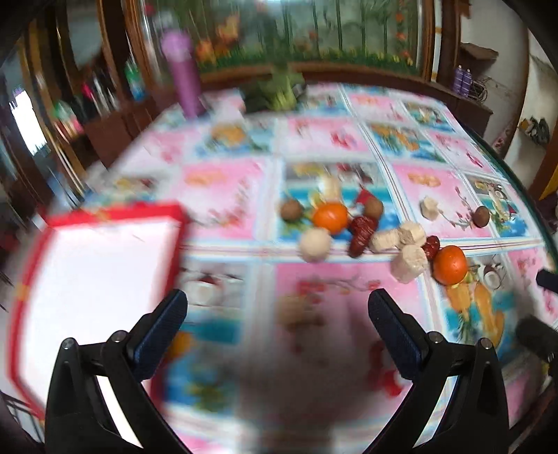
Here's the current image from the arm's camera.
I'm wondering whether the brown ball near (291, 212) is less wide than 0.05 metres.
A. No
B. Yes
B. Yes

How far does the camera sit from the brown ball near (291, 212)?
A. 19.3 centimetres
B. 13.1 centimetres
A. 19.3 centimetres

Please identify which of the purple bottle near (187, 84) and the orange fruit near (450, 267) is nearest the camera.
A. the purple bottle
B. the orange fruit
B. the orange fruit

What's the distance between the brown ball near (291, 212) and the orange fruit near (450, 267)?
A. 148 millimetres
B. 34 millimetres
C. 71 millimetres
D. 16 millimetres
A. 148 millimetres

